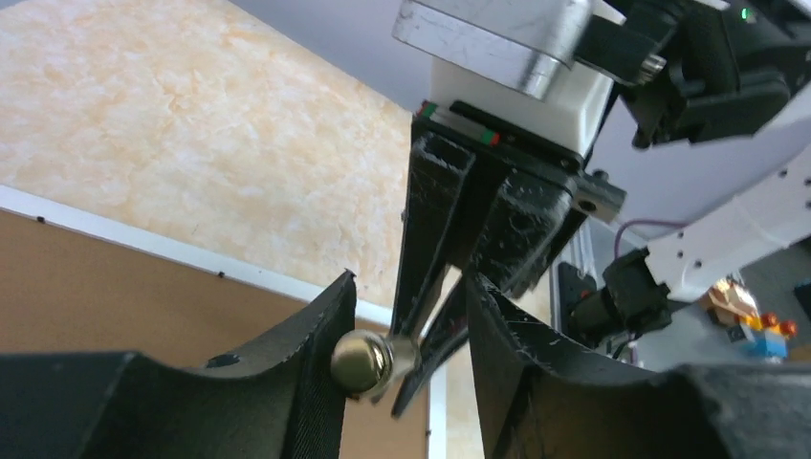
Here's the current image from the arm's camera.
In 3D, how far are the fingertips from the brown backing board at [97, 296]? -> 27.7 centimeters.
